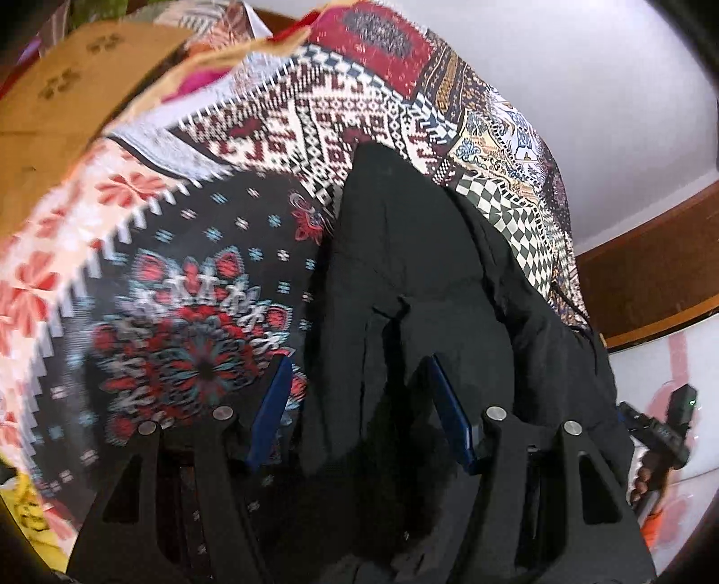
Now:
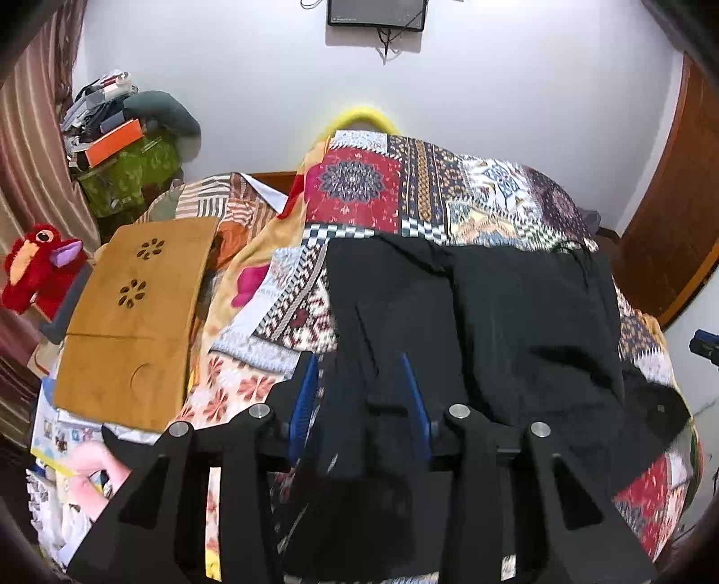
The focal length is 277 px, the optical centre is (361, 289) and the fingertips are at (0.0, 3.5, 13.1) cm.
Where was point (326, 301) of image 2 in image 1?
[292, 123]
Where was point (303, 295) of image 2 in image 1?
[262, 108]
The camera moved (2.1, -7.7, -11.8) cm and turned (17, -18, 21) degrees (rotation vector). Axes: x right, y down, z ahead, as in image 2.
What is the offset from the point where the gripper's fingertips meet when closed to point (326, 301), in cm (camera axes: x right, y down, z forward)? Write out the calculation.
Same point in image 1: (292, 123)
Lens distortion: too large to triangulate
Depth ≈ 37.5 cm
Right of the camera = (x - centre x) · depth / focal length = (326 - 361) · 37.5 / 277 = -4.7 cm
Down from the camera = (y - centre y) · depth / focal length = (301 - 289) · 37.5 / 277 = 1.6 cm
From the fingertips = (right, down, depth) - fingertips = (-4.7, 1.6, 37.5) - (0.0, 3.5, 13.1) = (-4.7, -1.9, 24.4) cm
Is that point where the fingertips would close? no
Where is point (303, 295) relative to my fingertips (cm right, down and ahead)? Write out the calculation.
Same point in image 1: (262, 108)
Lens distortion: too large to triangulate
Depth ≈ 38.2 cm
Right of the camera ≈ -8.2 cm
Down from the camera ≈ 0.9 cm
From the fingertips = (right, down, depth) - fingertips = (-8.2, 0.9, 38.2) - (0.0, 3.5, 13.1) = (-8.2, -2.6, 25.1) cm
Is that point where the fingertips would close? no
